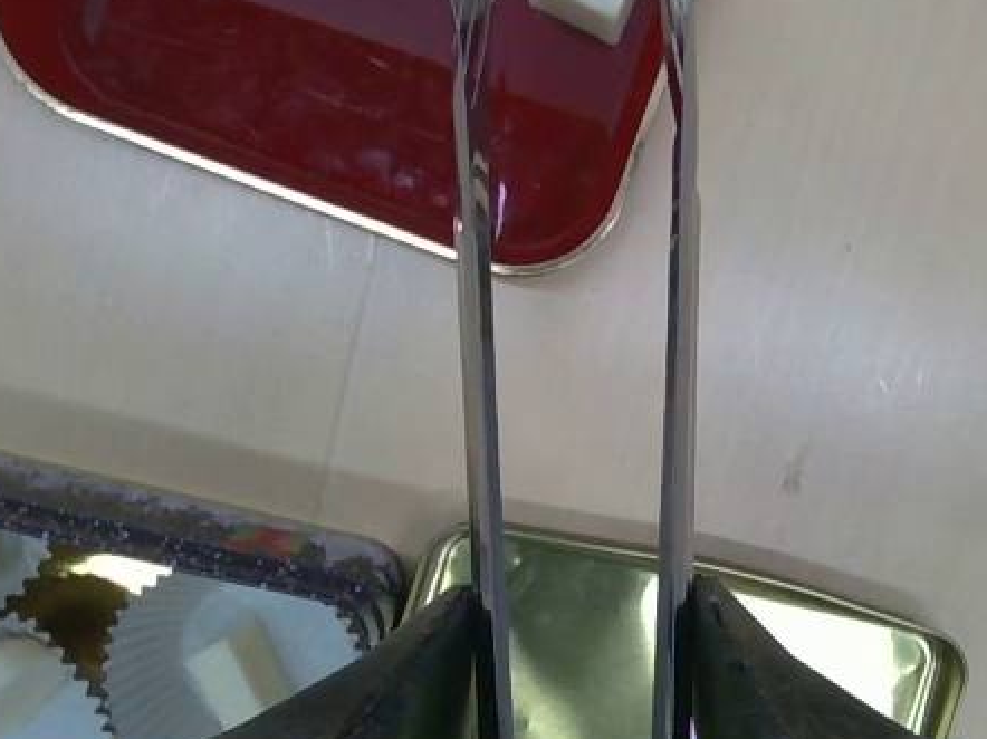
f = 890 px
To move the red tray at pixel x=286, y=70 away from the middle of the image, do I slide it right or left? left
Measuring sideways from the red tray at pixel x=286, y=70, which edge of the frame, right or left, could a ruler reach in the shortest distance? left
If a marble started at the long metal tweezers at pixel x=679, y=483 and rolled straight toward the left edge of the photo, would it cross the photo's centre line? yes
